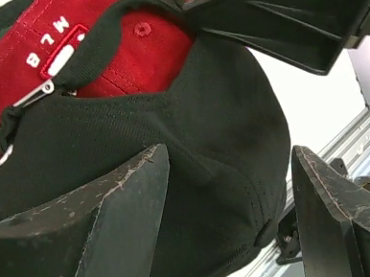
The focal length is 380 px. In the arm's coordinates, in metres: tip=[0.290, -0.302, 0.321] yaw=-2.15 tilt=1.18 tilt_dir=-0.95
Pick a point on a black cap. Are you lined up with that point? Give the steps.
Black cap: at (162, 136)
Spot straight below the gripper: (195, 154)
Gap right in the picture ≈ -0.015 m
Gap up in the picture ≈ 0.008 m
Picture right, in the arm's axes = (cos(yaw), sin(yaw)) = (cos(-2.15), sin(-2.15)) = (-0.547, -0.837)
Picture up, in the arm's axes = (-sin(yaw), cos(yaw)) = (0.837, -0.547)
Move = gap right × picture right + gap up × picture up = -0.015 × (-0.547, -0.837) + 0.008 × (0.837, -0.547) = (0.015, 0.008) m
Target = tip + move = (0.290, -0.302) + (0.015, 0.008) = (0.305, -0.294) m
Length of the move = √(0.015² + 0.008²) = 0.017 m
Lined up (within 0.02 m)? 0.017 < 0.02, so yes
